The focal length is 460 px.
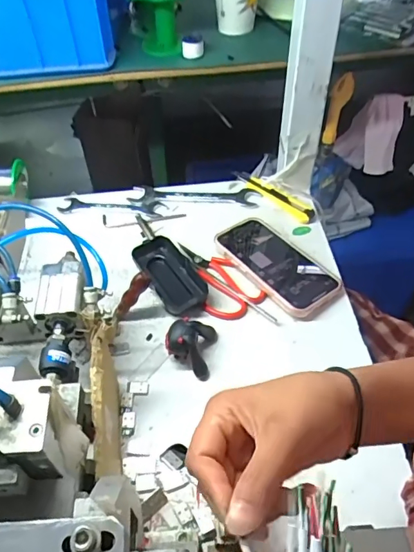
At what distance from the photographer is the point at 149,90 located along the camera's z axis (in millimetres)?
646

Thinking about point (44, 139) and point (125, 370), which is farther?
point (44, 139)

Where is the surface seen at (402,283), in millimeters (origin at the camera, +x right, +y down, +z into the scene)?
(465, 18, 1147)

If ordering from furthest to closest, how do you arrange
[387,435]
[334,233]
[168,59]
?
[334,233] → [168,59] → [387,435]

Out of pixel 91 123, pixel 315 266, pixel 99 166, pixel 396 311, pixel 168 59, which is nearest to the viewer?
pixel 315 266

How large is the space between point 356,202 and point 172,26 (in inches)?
23.66

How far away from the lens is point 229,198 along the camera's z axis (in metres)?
0.642

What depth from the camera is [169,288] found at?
556mm

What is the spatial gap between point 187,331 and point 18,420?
22.9cm

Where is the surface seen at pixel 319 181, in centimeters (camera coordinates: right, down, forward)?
(23.1, -19.5, 98.3)

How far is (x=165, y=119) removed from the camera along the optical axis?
158.3 centimetres

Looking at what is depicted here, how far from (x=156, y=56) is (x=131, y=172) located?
1157 mm

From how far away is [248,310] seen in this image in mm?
518

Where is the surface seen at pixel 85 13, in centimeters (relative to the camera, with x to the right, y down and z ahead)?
(-14.6, -31.4, 54.9)

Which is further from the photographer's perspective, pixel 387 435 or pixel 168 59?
pixel 168 59

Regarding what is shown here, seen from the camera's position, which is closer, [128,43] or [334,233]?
[128,43]

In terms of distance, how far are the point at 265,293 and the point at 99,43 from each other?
1.232 feet

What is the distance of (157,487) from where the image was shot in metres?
0.396

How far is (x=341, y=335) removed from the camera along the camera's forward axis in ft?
1.637

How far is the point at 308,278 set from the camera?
0.533 metres

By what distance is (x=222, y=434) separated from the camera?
0.264 metres

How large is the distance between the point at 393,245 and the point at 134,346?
31.42 inches

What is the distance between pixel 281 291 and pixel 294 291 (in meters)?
0.014
